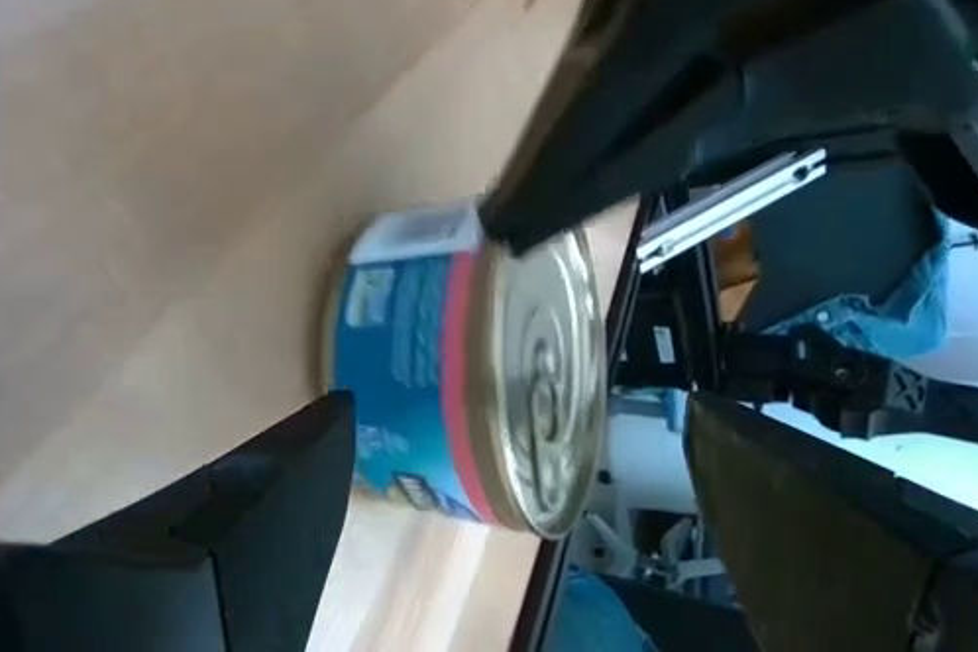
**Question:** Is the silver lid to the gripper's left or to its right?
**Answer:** Right.

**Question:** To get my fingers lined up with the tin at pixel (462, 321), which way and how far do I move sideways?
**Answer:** 7 mm left.

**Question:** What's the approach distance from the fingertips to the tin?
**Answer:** Roughly 20 mm.

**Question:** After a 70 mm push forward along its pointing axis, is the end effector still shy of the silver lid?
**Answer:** No.

